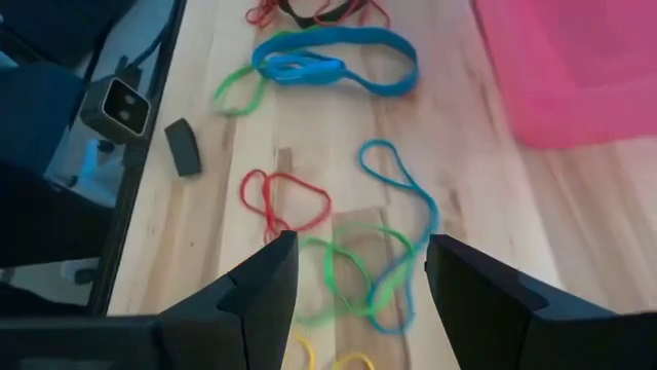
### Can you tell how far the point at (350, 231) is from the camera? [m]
About 0.229m from the camera.

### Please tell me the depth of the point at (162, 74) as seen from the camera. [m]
The point at (162, 74) sits about 0.363m away.

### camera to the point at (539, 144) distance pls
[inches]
I'd estimate 8.5in.

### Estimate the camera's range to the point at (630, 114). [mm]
The depth is 177mm.

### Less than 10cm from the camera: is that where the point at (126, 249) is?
no

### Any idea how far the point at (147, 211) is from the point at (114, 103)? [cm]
Somewhere around 10.0cm.

